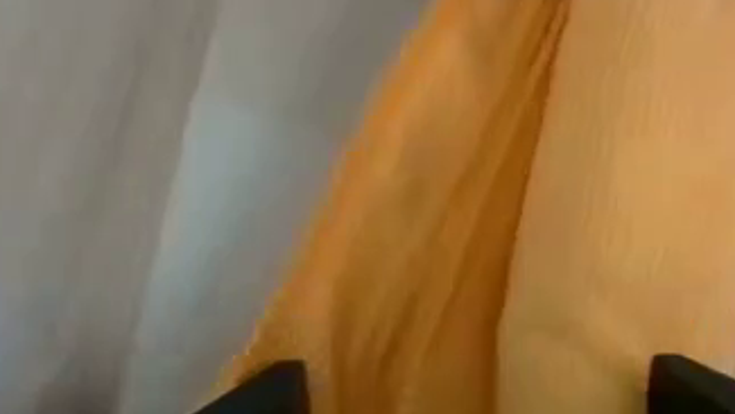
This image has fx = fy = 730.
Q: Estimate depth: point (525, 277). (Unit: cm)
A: ~11.6 cm
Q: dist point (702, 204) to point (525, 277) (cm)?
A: ~3.5 cm
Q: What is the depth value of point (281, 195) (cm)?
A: ~13.7 cm
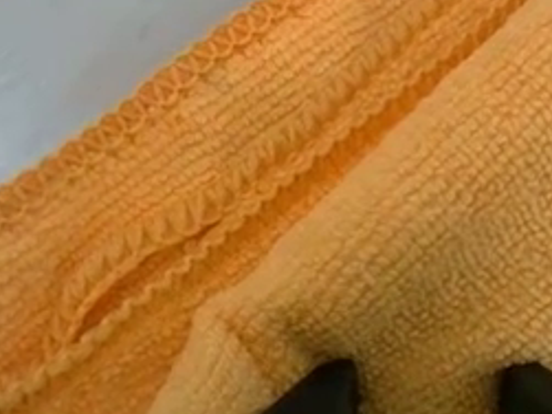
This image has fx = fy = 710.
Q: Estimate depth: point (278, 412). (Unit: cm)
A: ~8.5 cm
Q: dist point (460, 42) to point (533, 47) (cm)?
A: ~1.3 cm
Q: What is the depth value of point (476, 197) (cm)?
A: ~9.8 cm
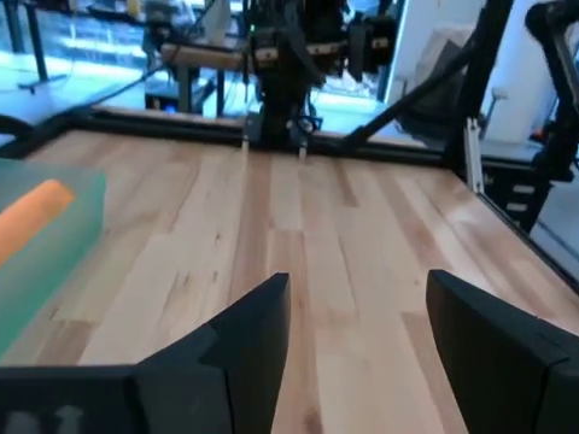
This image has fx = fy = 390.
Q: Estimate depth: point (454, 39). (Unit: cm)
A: ~287.3 cm
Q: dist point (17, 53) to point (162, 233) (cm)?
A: ~421.7 cm
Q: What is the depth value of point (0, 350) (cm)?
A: ~28.7 cm
